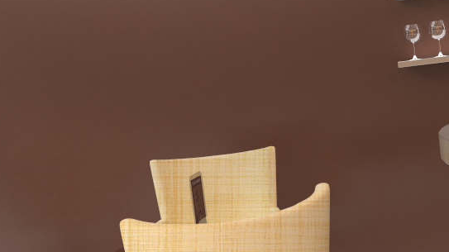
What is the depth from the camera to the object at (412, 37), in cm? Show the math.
Edges: (410, 24), (416, 60)
True size parallel to the image plane: about 22.8 cm
Size in pixels = sqrt((416 - 410)^2 + (60 - 24)^2) = 36 px
Focal length: about 730 px
Distance = focal length * true size / size in pixels = 730 * 22.8 / 36 = 462.3 cm
